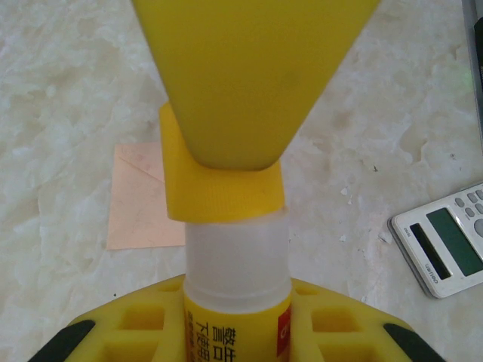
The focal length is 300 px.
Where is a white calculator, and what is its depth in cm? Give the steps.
Pixel: (446, 241)
Edges: (434, 201), (467, 287)
Apparent size = √((467 - 434)² + (287 - 201)²) = 92 px
Physical size ≈ 7.7 cm
Distance from the camera = focal length × physical size / apparent size = 300 × 7.7 / 92 = 25.1 cm
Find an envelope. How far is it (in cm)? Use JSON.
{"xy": [139, 200], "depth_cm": 29.4}
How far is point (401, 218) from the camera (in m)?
0.274
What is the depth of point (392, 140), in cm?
31.9
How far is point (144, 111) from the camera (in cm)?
33.3
